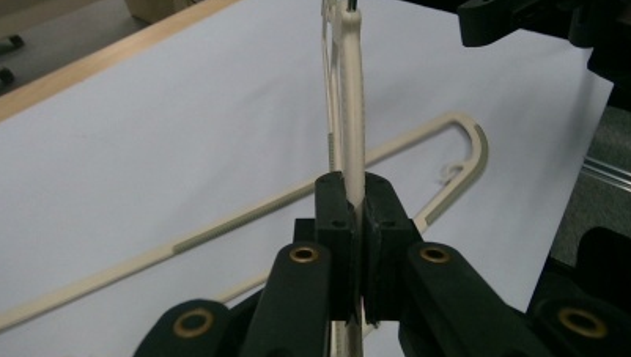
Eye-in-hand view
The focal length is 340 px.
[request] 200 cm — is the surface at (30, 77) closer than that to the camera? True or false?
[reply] True.
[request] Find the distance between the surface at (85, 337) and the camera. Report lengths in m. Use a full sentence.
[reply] The estimated depth of the surface at (85, 337) from the camera is 0.213 m.
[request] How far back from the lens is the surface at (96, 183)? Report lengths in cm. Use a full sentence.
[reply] Looking through the camera, the surface at (96, 183) is about 29.7 cm away.
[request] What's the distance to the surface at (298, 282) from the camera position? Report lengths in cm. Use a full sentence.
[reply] The depth of the surface at (298, 282) is 6.3 cm.
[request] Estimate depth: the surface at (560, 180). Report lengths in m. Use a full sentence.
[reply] The camera sees the surface at (560, 180) at a depth of 0.280 m.
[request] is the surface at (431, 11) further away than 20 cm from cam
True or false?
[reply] True.
